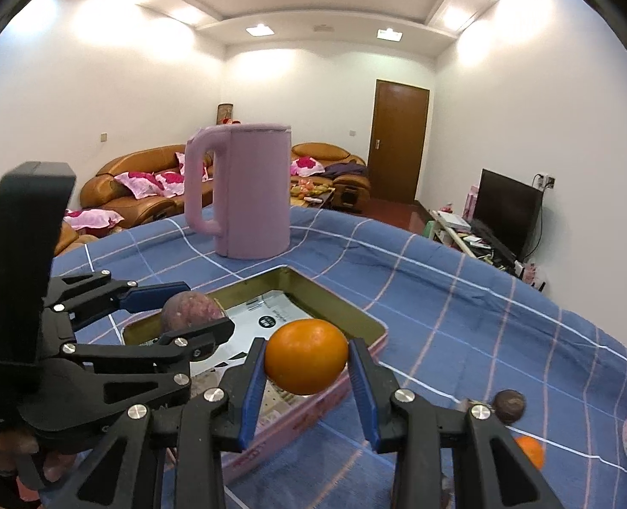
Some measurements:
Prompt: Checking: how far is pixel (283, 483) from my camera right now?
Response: Roughly 0.13m.

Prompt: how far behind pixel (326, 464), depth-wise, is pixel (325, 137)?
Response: Roughly 3.84m.

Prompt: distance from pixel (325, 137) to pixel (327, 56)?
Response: Roughly 1.49m.

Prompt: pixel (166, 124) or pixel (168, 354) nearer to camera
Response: Pixel (168, 354).

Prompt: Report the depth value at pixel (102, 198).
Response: Roughly 1.69m.

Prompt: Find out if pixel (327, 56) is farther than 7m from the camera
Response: No.

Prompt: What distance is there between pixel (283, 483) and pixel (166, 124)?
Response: Roughly 3.75m.

